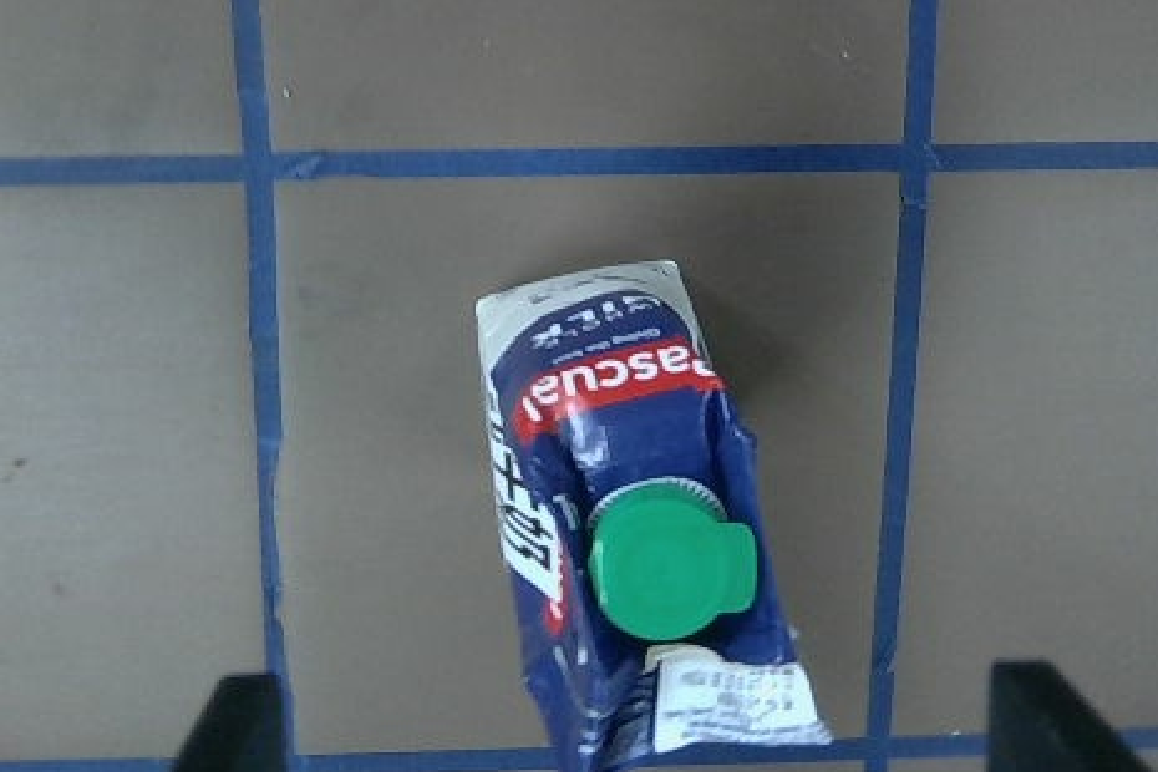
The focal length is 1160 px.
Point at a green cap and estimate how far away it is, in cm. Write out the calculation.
Pixel: (673, 564)
Opposite edges: (597, 591), (738, 523)
Apparent size = sqrt((738 - 597)^2 + (591 - 523)^2) = 157 px
True size: about 3.2 cm
Distance from the camera = focal length * true size / apparent size = 1160 * 3.2 / 157 = 23.6 cm
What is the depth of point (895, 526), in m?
0.440
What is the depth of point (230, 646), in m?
0.441
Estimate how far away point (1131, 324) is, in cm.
42.6
